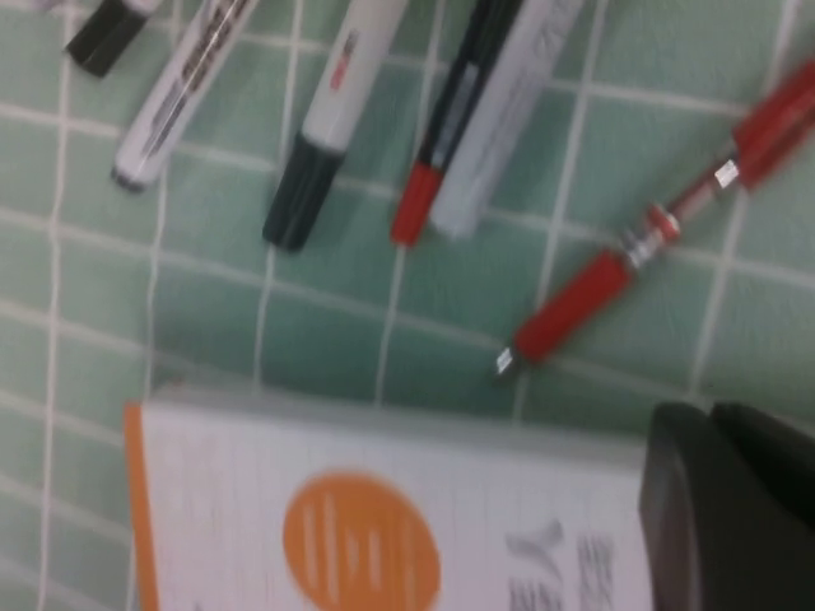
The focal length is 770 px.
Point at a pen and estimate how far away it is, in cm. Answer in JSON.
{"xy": [490, 19], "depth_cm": 22.0}
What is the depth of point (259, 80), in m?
0.26
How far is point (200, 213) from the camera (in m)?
0.28
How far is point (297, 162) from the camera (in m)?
0.25
